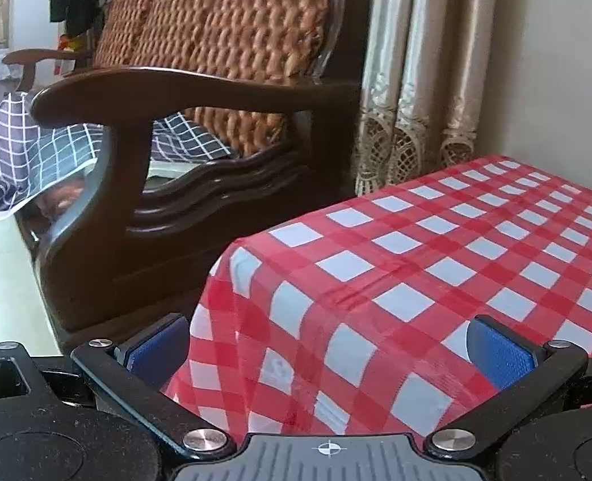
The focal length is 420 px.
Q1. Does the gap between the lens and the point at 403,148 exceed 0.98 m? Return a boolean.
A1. false

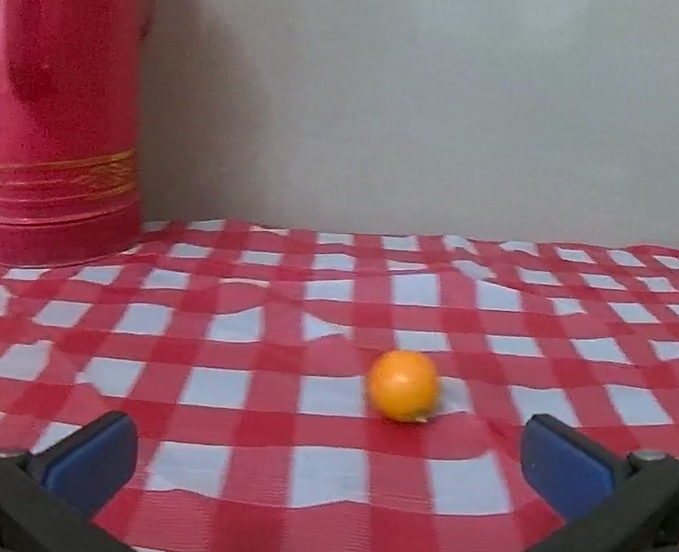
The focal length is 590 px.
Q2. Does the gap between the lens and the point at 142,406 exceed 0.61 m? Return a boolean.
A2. false

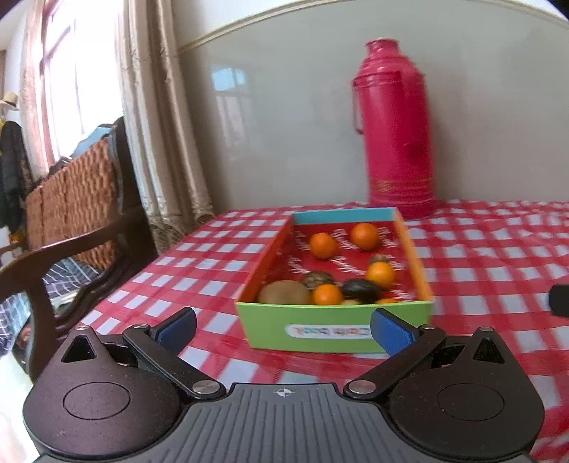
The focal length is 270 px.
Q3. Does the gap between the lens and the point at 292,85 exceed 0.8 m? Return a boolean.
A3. false

